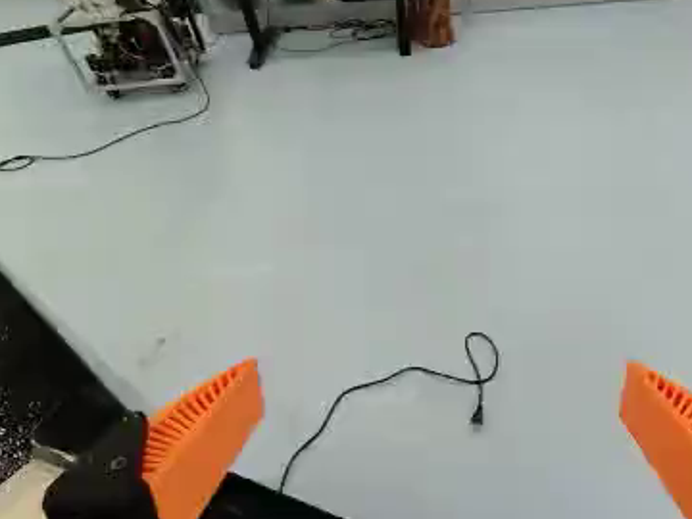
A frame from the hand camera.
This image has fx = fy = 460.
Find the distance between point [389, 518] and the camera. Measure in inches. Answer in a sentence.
The distance from the camera to point [389, 518] is 40.2in.
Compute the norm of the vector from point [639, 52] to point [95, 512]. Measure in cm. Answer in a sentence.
Point [95, 512] lies at a distance from point [639, 52] of about 312.6cm.
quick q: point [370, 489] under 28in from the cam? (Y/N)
N.
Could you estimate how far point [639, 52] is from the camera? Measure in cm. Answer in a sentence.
In camera coordinates, point [639, 52] has a depth of 239.3cm.
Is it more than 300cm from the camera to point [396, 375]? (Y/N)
N.
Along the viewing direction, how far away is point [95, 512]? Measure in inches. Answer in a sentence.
The camera is separated from point [95, 512] by 4.6in.
